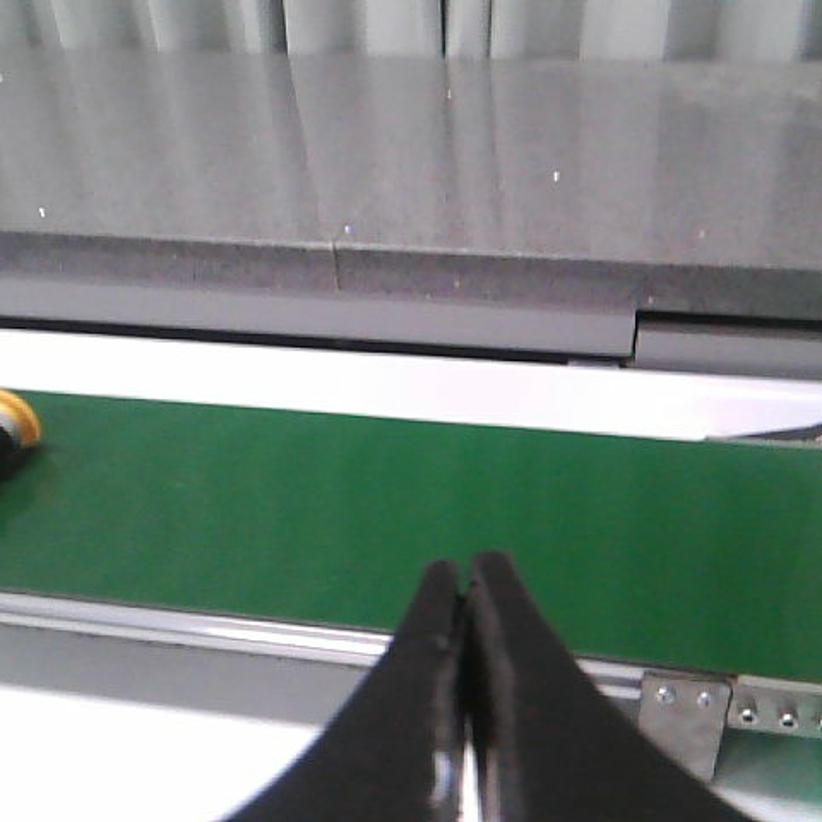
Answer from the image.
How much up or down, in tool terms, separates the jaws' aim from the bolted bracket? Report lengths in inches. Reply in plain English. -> Move 6.5 inches down.
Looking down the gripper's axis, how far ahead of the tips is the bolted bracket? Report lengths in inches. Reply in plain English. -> Around 6.9 inches forward.
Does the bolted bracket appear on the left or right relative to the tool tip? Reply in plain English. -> For the bolted bracket, it's right.
